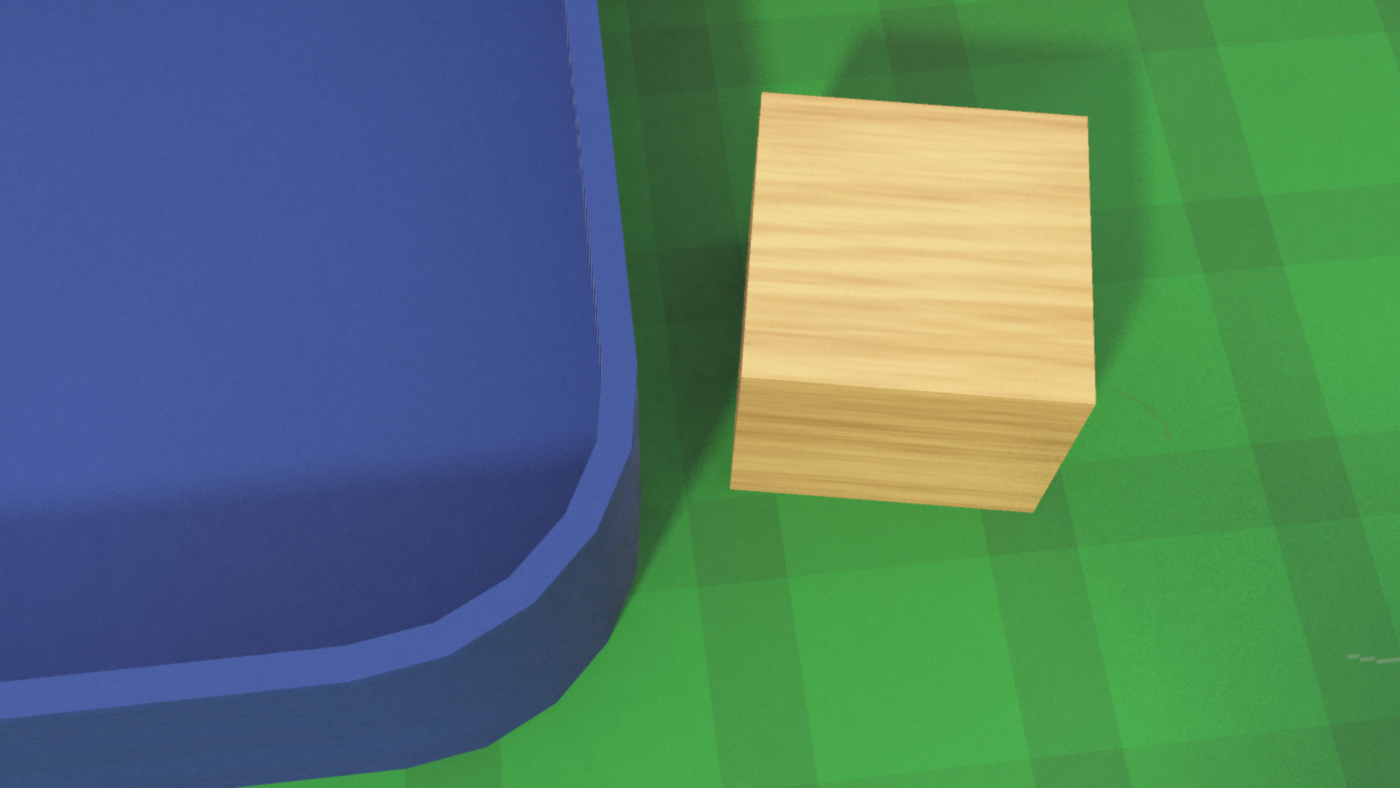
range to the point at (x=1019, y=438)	228 millimeters
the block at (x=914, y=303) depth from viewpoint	222 millimeters
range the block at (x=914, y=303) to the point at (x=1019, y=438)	25 millimeters
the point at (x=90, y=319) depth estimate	260 millimeters
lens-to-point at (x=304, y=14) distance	286 millimeters
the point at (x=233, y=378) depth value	257 millimeters
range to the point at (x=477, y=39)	285 millimeters
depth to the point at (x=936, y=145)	233 millimeters
